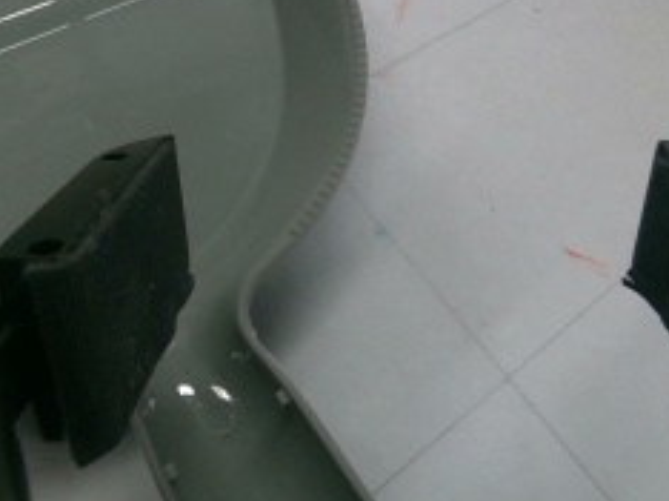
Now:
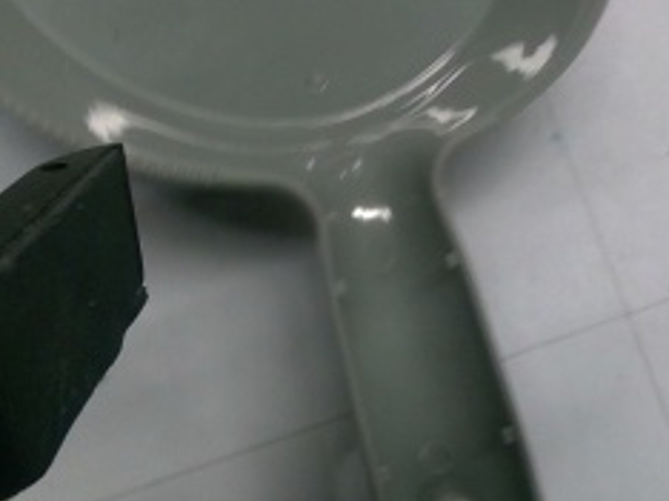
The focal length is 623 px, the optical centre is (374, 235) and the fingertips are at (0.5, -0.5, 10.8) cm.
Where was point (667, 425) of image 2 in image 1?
[588, 477]
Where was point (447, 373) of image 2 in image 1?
out of view
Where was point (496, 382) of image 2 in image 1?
out of view
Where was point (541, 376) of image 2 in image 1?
[444, 474]
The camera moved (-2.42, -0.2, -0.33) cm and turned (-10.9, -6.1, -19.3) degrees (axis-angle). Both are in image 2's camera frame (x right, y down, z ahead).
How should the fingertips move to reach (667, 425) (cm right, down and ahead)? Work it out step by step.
Match in image 1: (588, 477)
Lens distortion: small
With the camera's turn undone = (588, 477) rotated by (10.9, 6.1, 19.3) degrees = (576, 421)
Disparity in x = 576 − 667 = -91 px
Pixels from centre = 576 − 374 = 202 px
Depth = (focal length × move right − pixels from centre × move ahead) / disparity = (623 × (-2.42) − 202 × (-0.33)) / (-91) = (-1507.66 − (-66.66)) / (-91) = -1441 / (-91) = 15.8 cm
Right of the camera = (x − centre x) × depth / focal length = (667 − 374) × 15.8 / 623 = 7.4 cm
Down from the camera = (y − centre y) × depth / focal length = (425 − 235) × 15.8 / 623 = 4.8 cm
From the fingertips = (right, down, depth) − fingertips = (7.4, 4.8, 15.8) − (0.5, -0.5, 10.8) = (6.9, 5.3, 5.0) cm
Between the fingers? no
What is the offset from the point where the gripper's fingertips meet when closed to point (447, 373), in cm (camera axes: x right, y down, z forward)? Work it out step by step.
Match in image 1: out of view, so can't triangulate
Depth ≈ 12.1 cm
Right of the camera = (x − centre x) × depth / focal length = (447 − 374) × 12.1 / 623 = 1.4 cm
Down from the camera = (y − centre y) × depth / focal length = (373 − 235) × 12.1 / 623 = 2.7 cm
From the fingertips = (right, down, depth) − fingertips = (1.4, 2.7, 12.1) − (0.5, -0.5, 10.8) = (0.9, 3.2, 1.3) cm
Between the fingers? no
